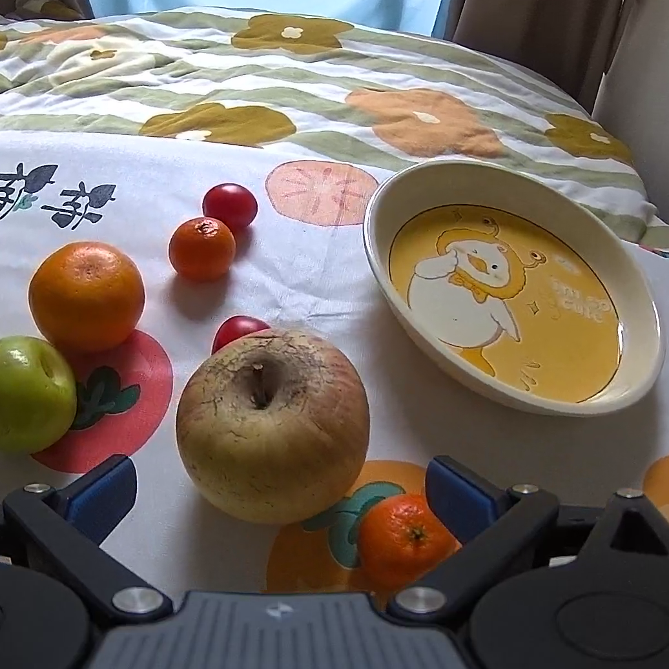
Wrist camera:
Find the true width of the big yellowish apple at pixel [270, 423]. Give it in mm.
68 millimetres
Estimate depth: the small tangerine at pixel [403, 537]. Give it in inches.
6.4 inches
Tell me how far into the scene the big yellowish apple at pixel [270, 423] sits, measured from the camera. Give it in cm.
15.2 centimetres
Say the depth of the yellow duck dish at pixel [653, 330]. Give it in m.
0.226 metres
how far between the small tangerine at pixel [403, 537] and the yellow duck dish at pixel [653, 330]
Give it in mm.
208 millimetres
